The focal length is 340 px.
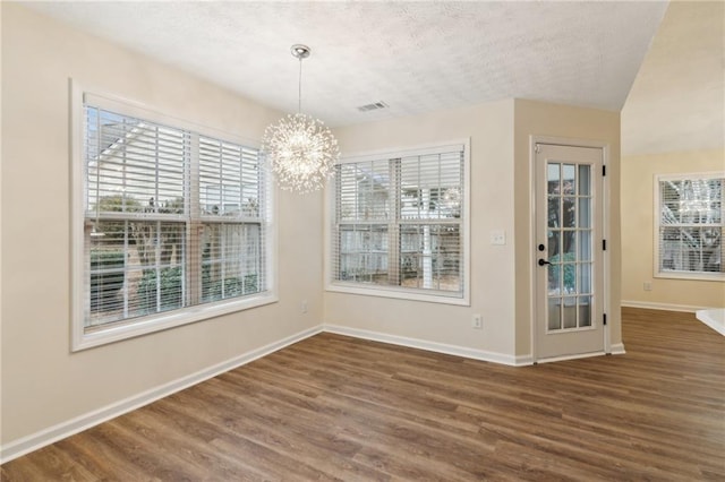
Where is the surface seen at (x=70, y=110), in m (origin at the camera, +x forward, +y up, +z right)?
(2.19, 0.84, -1.88)

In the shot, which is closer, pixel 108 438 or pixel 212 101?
pixel 108 438

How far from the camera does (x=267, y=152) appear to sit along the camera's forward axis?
3.61 meters

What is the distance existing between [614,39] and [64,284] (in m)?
3.96

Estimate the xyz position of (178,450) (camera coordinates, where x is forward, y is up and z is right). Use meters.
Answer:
(2.04, -1.25, -1.10)

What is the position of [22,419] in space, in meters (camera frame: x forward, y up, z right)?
(1.99, -1.04, -1.99)

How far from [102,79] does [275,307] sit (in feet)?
8.07

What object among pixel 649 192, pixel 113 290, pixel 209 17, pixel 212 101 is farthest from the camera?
pixel 649 192

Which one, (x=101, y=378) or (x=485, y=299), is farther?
(x=485, y=299)

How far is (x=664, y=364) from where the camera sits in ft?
10.9

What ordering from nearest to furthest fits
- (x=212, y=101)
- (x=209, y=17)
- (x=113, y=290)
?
(x=209, y=17) → (x=113, y=290) → (x=212, y=101)

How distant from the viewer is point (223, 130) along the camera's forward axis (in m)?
3.17

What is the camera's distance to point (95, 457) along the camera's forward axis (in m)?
1.97

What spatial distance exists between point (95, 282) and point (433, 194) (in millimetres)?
3122

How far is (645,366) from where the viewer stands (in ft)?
10.8

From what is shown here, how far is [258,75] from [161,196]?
4.23 feet

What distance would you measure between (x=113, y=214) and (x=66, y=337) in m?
0.86

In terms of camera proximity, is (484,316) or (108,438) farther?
(484,316)

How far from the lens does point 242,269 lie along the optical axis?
136 inches

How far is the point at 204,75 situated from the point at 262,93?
536 millimetres

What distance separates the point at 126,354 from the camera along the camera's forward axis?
8.14ft

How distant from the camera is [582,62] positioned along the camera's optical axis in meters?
2.65

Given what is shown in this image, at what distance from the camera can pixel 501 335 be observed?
3.43 metres
